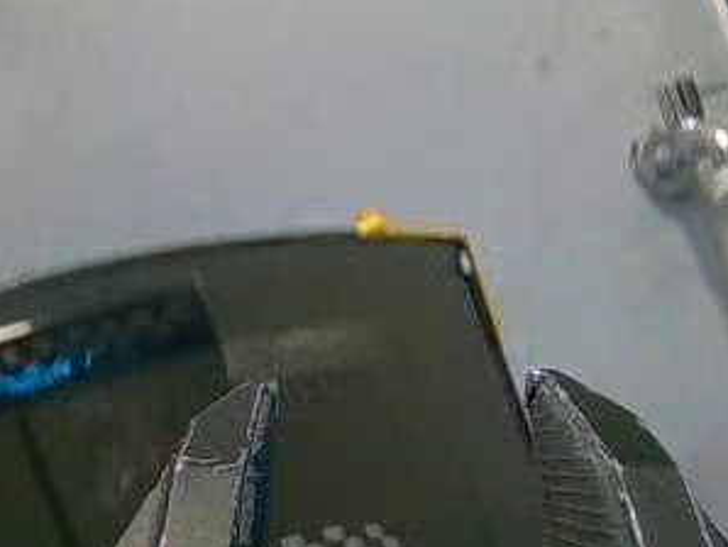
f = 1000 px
Query: How far is the spot at 629,164 from me, looking through this camera?
Result: about 766 mm
Query: In this image, is the spot at 594,155 over 2000 mm away from the camera?
Result: no
Query: what depth is the spot at 675,206 at
Result: about 775 mm
